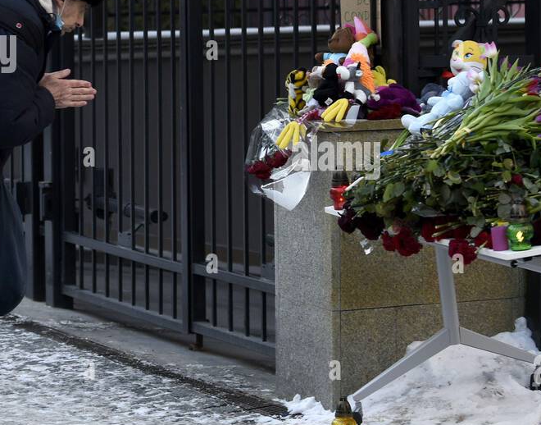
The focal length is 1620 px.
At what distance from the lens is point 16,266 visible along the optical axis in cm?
567

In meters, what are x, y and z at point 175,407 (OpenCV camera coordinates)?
(-0.39, 0.80, 6.63)

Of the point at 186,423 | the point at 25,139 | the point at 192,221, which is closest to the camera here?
the point at 25,139

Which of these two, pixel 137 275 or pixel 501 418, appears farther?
pixel 137 275

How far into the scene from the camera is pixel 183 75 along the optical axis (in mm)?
7936

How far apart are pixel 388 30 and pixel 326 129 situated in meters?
0.59

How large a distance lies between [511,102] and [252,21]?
9.37 meters

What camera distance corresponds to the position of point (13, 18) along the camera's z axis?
535 cm

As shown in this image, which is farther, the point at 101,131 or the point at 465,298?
the point at 101,131

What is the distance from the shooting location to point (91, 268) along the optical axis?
952 centimetres

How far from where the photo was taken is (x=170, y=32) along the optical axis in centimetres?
794

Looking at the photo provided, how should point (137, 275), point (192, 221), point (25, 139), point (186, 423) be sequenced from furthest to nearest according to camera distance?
point (137, 275), point (192, 221), point (186, 423), point (25, 139)

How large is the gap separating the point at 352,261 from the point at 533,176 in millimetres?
1103

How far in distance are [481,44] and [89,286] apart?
3.81 metres

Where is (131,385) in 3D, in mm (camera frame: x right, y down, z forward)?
(-602, 749, 7050)

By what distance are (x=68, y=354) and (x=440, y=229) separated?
2887 millimetres

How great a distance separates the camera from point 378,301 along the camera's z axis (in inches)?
248

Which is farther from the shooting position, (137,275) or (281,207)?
(137,275)

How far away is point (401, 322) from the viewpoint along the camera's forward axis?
6.35m

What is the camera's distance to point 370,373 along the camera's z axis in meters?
6.32

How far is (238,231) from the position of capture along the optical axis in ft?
33.7

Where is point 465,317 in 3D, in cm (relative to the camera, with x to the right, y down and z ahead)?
(78, 42, 648)

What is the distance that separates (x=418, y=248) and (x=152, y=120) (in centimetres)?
528
